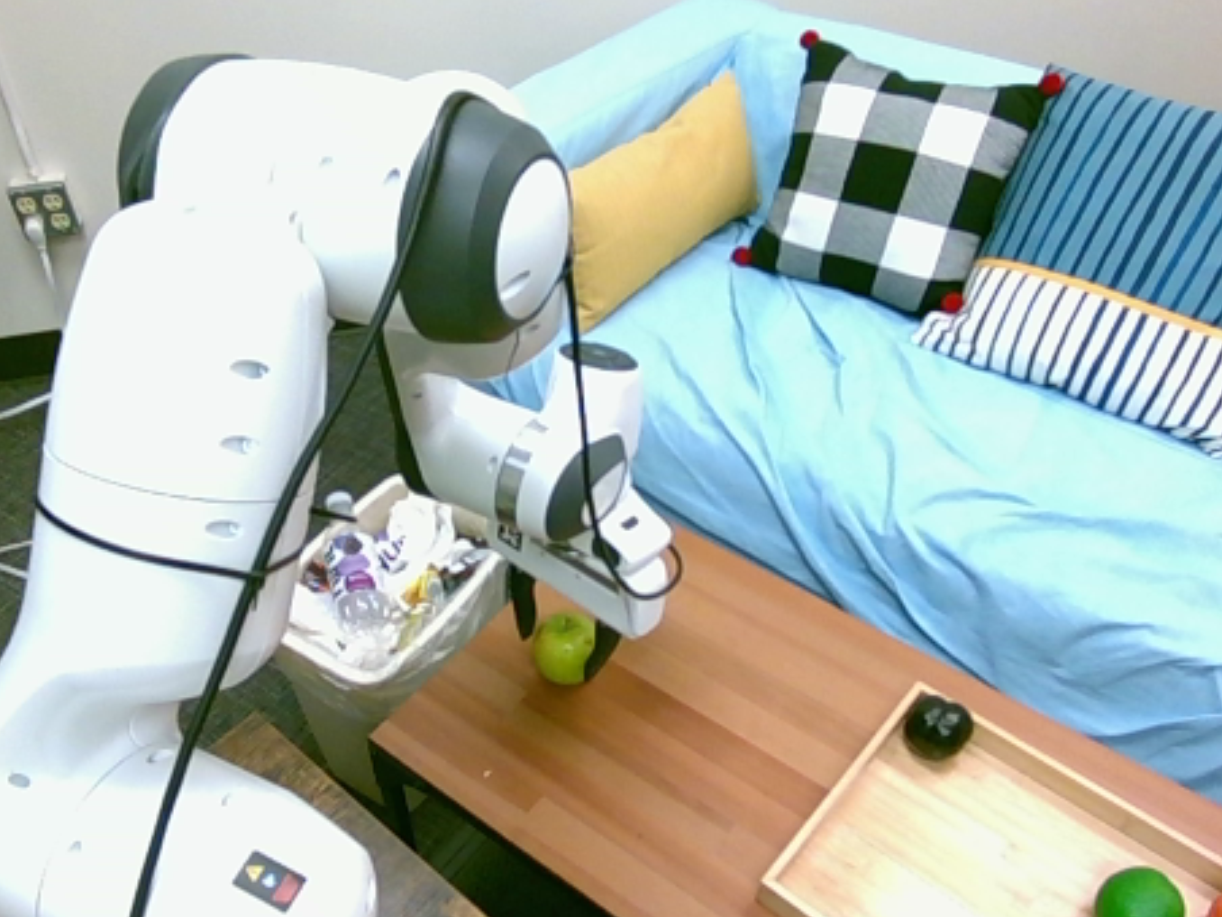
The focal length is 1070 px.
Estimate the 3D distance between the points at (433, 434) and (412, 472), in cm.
5.3
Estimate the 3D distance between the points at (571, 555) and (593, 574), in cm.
2.9
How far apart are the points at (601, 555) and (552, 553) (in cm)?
8.1
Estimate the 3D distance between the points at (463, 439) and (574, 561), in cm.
21.0
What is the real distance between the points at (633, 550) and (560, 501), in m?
0.14
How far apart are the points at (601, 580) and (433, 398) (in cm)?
29.0
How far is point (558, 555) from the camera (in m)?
1.02
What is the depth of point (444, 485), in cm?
86.4
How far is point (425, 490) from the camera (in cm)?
87.7
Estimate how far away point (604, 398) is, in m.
0.86
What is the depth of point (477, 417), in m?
0.86
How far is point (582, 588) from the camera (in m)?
1.02
